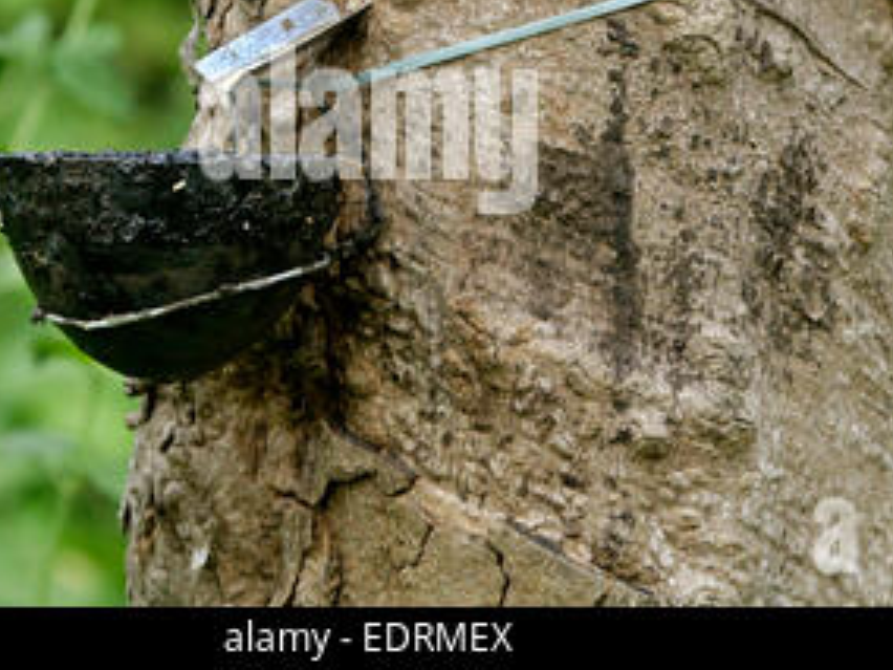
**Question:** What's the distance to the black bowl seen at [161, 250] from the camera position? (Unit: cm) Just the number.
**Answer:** 94.4

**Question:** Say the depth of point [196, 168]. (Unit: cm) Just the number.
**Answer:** 93.4

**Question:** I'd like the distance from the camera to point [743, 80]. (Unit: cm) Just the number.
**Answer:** 100.1

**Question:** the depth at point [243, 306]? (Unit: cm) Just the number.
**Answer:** 96.0

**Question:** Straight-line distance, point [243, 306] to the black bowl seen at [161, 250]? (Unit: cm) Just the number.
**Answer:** 4.1

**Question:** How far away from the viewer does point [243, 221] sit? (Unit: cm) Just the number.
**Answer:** 94.4

